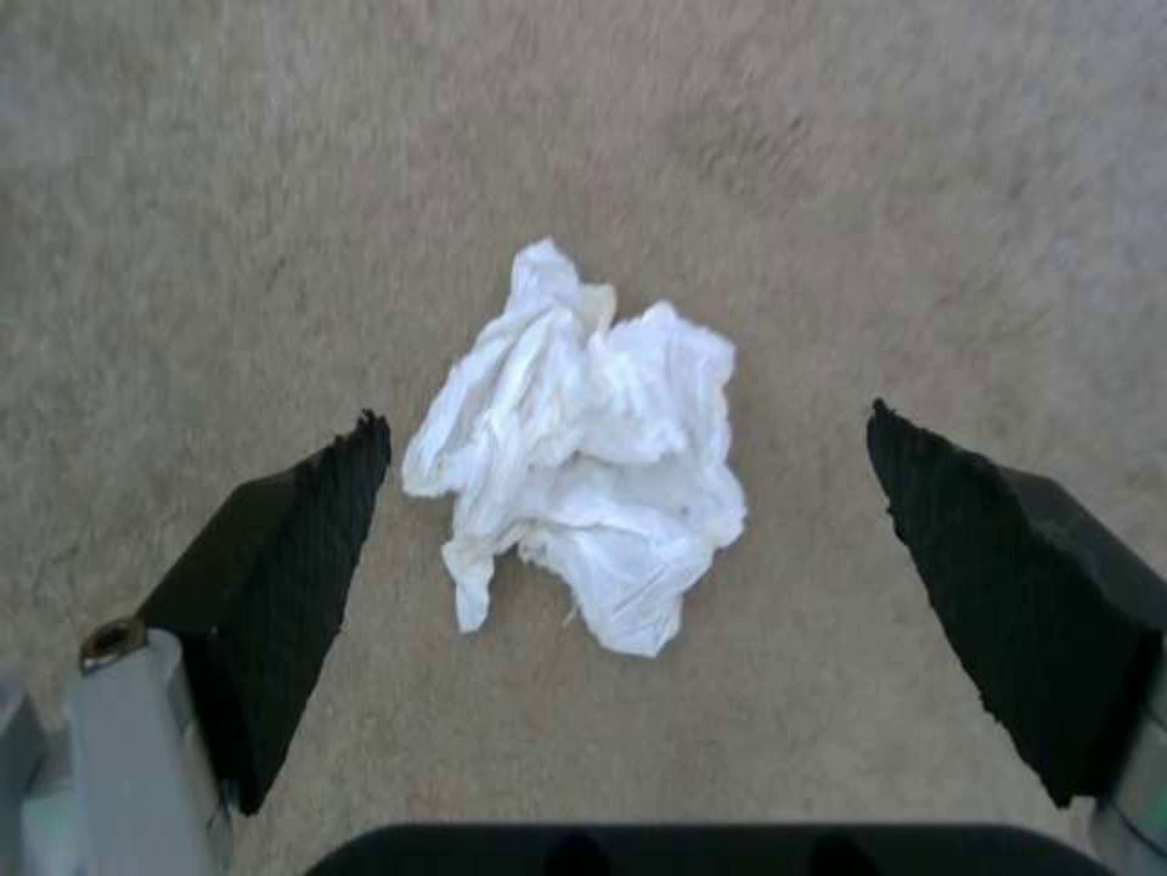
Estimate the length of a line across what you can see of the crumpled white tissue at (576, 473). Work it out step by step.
True size ≈ 9.8 cm
Edges: (437, 394), (715, 553)
Size in the image = √((715 − 437)² + (553 − 394)²) = 320 px
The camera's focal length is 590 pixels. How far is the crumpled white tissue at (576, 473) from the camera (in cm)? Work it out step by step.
Depth = focal length × true size ÷ size in the image = 590 × 9.8 ÷ 320 = 18.1 cm
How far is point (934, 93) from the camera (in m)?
0.22
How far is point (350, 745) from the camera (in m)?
0.19
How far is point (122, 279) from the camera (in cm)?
20.1
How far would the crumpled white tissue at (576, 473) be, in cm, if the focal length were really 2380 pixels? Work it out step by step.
Depth = focal length × true size ÷ size in the image = 2380 × 9.8 ÷ 320 = 72.9 cm
